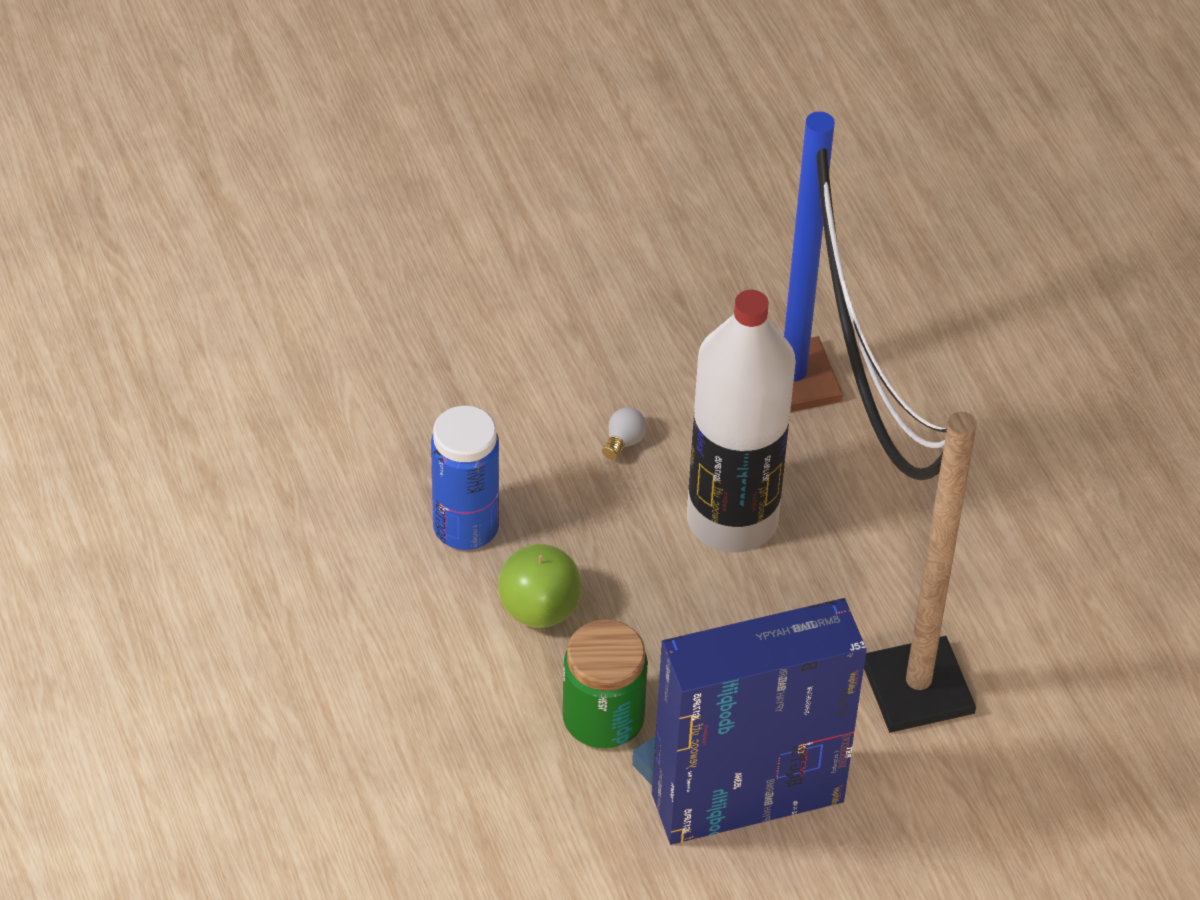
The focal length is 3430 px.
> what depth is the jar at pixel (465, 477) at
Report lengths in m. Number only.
3.15
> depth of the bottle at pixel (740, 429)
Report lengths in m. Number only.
3.11
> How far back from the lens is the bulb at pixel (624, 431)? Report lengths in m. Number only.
3.30
